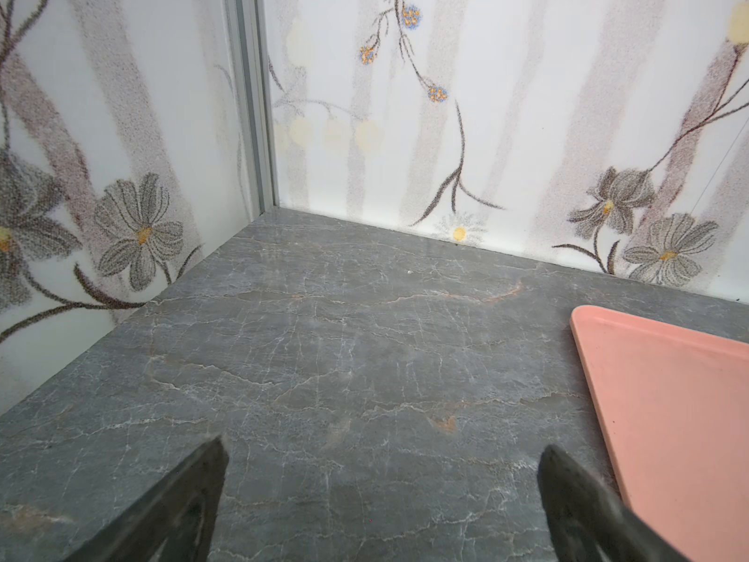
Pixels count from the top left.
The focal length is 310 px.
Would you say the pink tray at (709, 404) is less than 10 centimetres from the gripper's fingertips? no
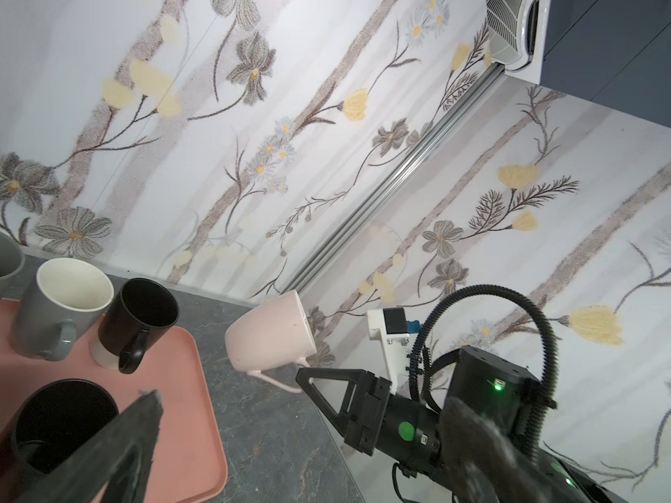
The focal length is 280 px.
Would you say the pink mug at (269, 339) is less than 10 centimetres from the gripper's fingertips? no
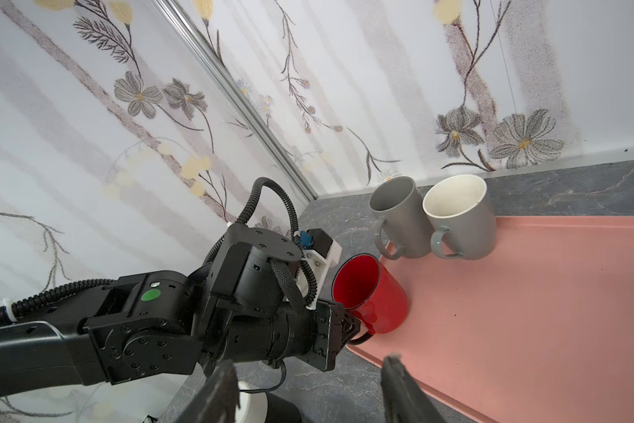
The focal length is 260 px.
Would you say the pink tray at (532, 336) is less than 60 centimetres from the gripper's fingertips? yes
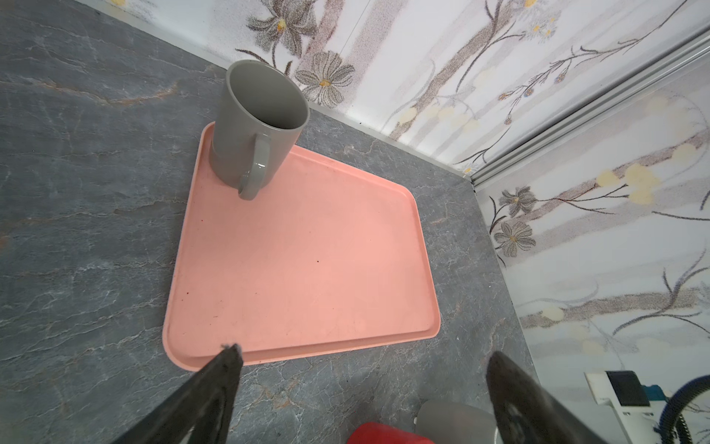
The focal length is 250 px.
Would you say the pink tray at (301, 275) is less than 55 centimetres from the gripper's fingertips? yes
